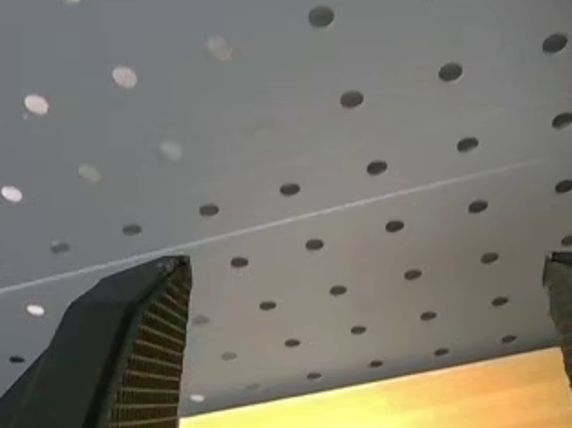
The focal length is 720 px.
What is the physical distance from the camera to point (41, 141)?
18.4 cm

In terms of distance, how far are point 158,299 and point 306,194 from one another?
0.122 m

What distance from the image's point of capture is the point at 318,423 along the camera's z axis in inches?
10.93

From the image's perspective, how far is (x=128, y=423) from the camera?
0.071 m

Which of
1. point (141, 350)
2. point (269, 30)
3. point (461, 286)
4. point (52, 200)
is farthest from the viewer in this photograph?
point (461, 286)

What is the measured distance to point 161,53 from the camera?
16.6cm

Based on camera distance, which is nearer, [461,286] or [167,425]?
[167,425]

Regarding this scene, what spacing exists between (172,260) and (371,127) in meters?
0.099

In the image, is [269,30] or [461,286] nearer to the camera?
[269,30]

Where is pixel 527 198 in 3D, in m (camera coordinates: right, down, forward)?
(0.069, -0.004, 0.204)

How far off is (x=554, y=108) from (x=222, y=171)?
0.286ft

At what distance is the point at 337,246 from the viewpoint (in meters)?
0.222

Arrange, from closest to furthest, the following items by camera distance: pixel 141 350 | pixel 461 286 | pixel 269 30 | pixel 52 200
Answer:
pixel 141 350, pixel 269 30, pixel 52 200, pixel 461 286

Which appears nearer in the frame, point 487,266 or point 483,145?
point 483,145

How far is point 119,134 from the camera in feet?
0.601

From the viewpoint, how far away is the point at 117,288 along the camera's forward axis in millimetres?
85

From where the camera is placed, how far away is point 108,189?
0.648 ft

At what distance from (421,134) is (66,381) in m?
0.134

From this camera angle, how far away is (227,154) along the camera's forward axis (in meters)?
0.190

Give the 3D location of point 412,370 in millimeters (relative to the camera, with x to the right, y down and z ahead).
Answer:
(49, 61, 278)

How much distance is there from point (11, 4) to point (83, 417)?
116 mm

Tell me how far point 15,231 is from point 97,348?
5.83 inches

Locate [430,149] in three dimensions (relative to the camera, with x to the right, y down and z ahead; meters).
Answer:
(0.038, -0.017, 0.190)
